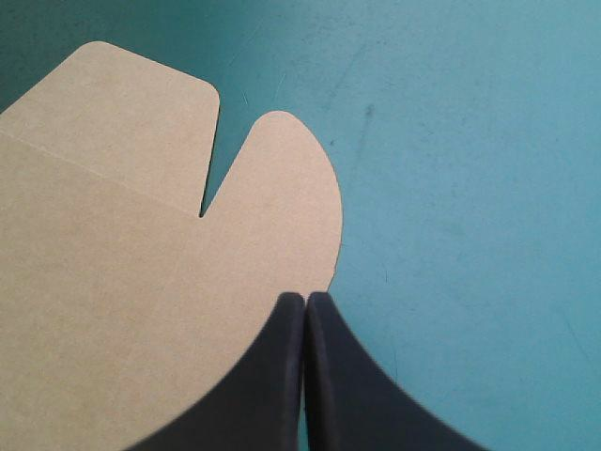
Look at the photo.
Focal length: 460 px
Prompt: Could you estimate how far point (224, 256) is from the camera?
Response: about 31.3 cm

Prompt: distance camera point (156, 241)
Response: about 31.8 cm

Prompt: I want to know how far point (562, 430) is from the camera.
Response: about 27.5 cm

